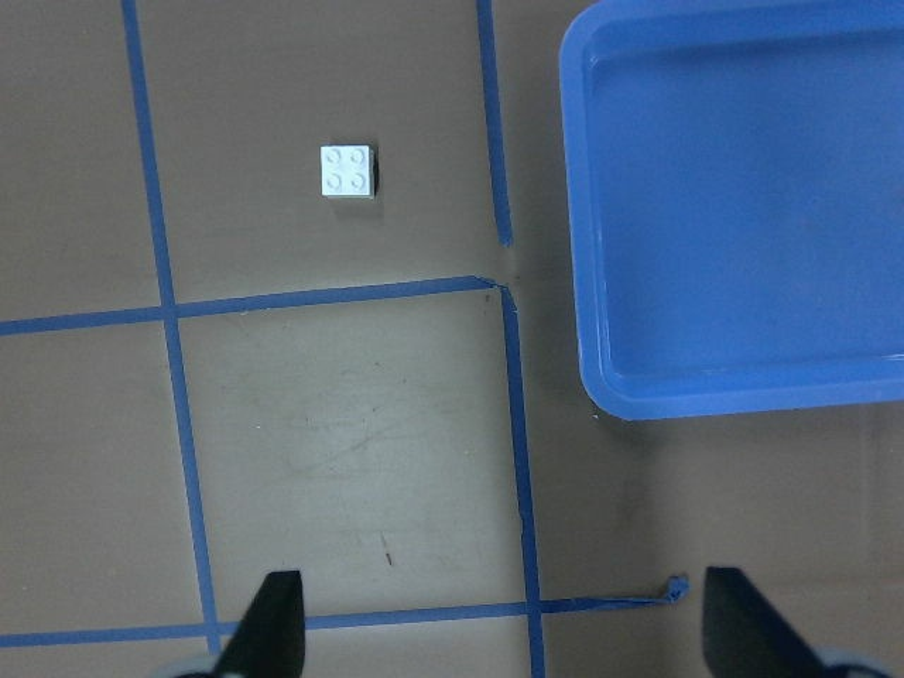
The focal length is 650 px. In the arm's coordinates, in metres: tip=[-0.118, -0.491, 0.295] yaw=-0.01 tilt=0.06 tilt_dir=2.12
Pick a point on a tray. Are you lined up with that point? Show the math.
Tray: at (736, 127)
Where the gripper would land: (490, 395)
Offset right in the image ≈ 0.166 m
Offset up in the image ≈ 0.178 m
Image right, in the arm's axes = (cos(yaw), sin(yaw)) = (cos(-0.01), sin(-0.01)) = (1.000, -0.010)
Image up, in the arm's axes = (-sin(yaw), cos(yaw)) = (0.010, 1.000)
Move = offset right × image right + offset up × image up = 0.166 × (1.000, -0.010) + 0.178 × (0.010, 1.000) = (0.168, 0.176) m
Target = tip + move = (-0.118, -0.491) + (0.168, 0.176) = (0.050, -0.315) m
Length of the move = √(0.168² + 0.176²) = 0.243 m
Lined up (within 0.02 m)? 0.243 ≥ 0.02, so no
